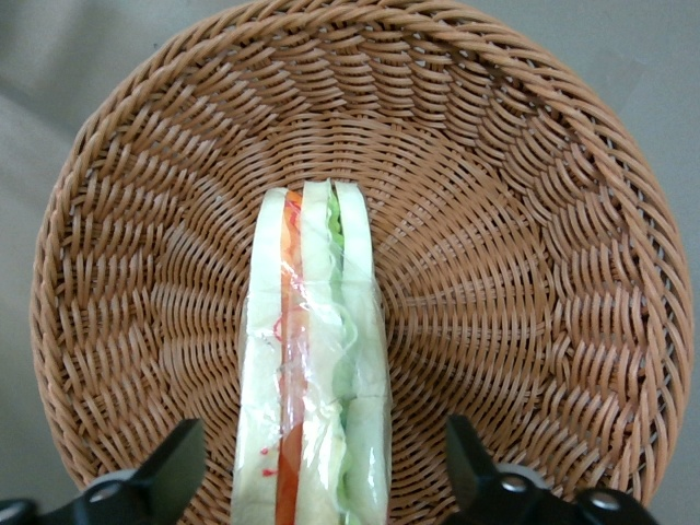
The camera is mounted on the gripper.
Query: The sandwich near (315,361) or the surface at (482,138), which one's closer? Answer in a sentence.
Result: Of the surface at (482,138) and the sandwich near (315,361), the shallower in depth is the sandwich near (315,361).
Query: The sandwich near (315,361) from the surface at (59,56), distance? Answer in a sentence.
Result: Taking depth into account, the sandwich near (315,361) and the surface at (59,56) are 10.5 inches apart.
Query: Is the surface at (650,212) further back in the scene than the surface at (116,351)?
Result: No.
